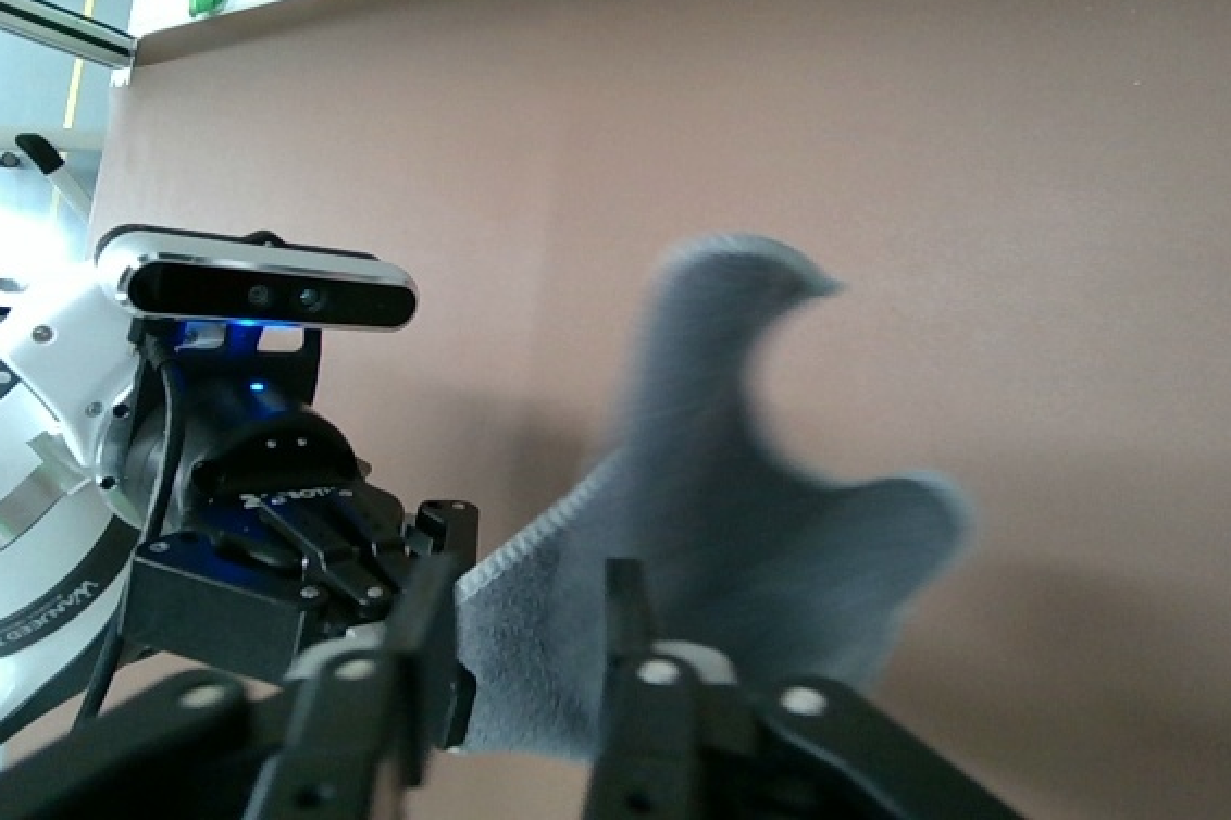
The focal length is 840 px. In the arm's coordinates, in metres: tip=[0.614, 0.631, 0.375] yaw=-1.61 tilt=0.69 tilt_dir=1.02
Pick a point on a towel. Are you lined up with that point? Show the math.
Towel: at (755, 497)
Going straight down, the gripper lands at: (674, 576)
Gap right in the picture ≈ 0.020 m
Gap up in the picture ≈ 0.020 m
Picture right, in the arm's axes = (cos(yaw), sin(yaw)) = (cos(-1.61), sin(-1.61)) = (-0.039, -0.999)
Picture up, in the arm's axes = (-sin(yaw), cos(yaw)) = (0.999, -0.039)
Move = gap right · picture right + gap up · picture up = 0.020 · (-0.039, -0.999) + 0.020 · (0.999, -0.039) = (0.019, -0.021) m
Target = tip + move = (0.614, 0.631) + (0.019, -0.021) = (0.633, 0.610) m
Length of the move = √(0.019² + (-0.021)²) = 0.028 m
Lined up (within 0.02 m)? 0.028 ≥ 0.02, so no
